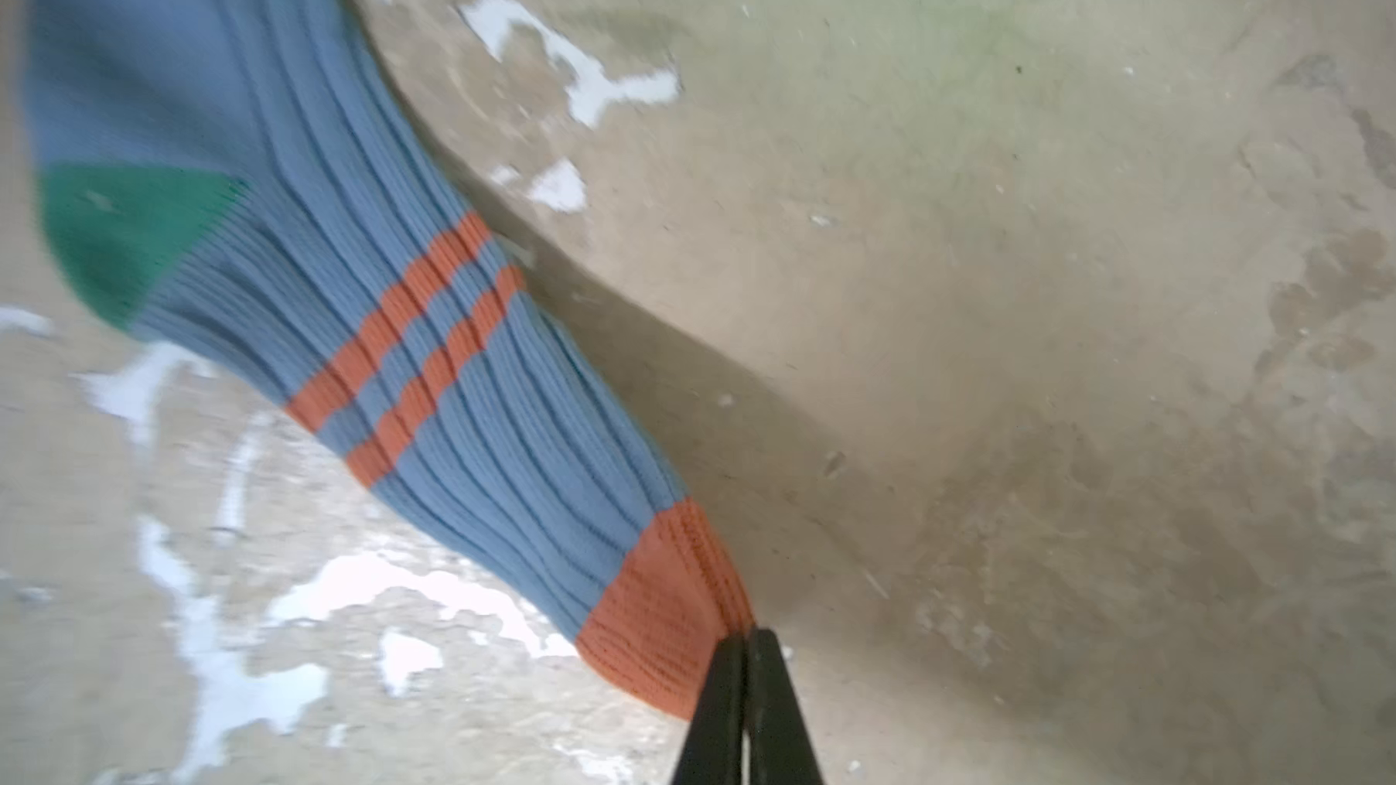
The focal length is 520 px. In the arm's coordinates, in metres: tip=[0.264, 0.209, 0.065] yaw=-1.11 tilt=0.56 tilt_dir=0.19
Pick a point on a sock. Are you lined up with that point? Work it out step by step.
Sock: at (260, 226)
Going straight down, the gripper lands at: (709, 569)
Error right in the picture ≈ -0.117 m
Error up in the picture ≈ 0.086 m
Picture right, in the arm's axes = (cos(yaw), sin(yaw)) = (cos(-1.11), sin(-1.11)) = (0.445, -0.896)
Picture up, in the arm's axes = (-sin(yaw), cos(yaw)) = (0.896, 0.445)
Move = error right * picture right + error up * picture up = -0.117 * (0.445, -0.896) + 0.086 * (0.896, 0.445) = (0.025, 0.143) m
New position = tip + move = (0.264, 0.209) + (0.025, 0.143) = (0.289, 0.352) m
Distance to move = sqrt(0.025^2 + 0.143^2) = 0.145 m
Lined up (within 0.02 m)? 0.145 >= 0.02, so no
